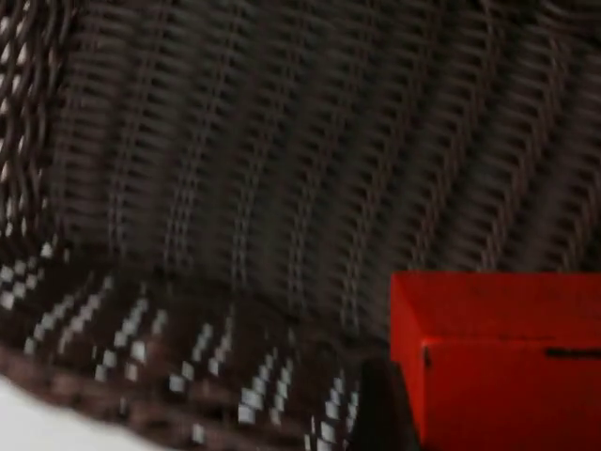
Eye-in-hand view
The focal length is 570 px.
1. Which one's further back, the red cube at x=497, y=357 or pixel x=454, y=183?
I think pixel x=454, y=183.
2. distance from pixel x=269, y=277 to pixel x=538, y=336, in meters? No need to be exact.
My estimate is 0.13 meters.
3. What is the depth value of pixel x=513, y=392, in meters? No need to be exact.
The camera is 0.09 meters from pixel x=513, y=392.
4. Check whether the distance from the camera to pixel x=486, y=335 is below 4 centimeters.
Nope
